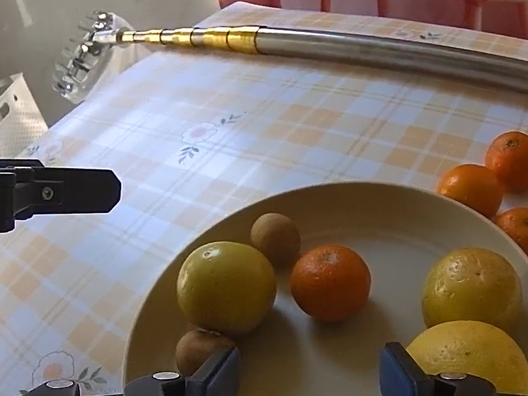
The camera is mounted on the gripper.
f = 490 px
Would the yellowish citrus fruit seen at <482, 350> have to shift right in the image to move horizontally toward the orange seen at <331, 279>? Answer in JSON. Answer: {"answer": "no"}
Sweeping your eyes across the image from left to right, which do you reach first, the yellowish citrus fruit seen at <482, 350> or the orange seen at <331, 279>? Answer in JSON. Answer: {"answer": "the orange"}
